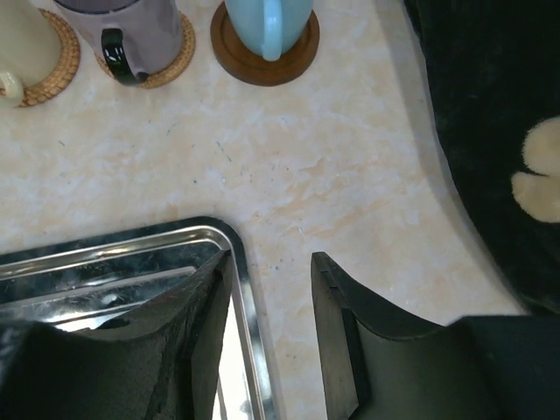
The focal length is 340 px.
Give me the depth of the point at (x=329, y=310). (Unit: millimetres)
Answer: 99 mm
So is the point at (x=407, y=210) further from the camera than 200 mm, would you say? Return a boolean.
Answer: true
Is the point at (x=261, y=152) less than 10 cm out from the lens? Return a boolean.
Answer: false
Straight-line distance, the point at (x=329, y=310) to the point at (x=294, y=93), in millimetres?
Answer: 278 mm
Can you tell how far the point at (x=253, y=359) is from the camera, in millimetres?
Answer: 277 mm
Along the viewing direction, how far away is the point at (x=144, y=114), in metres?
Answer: 0.326 m
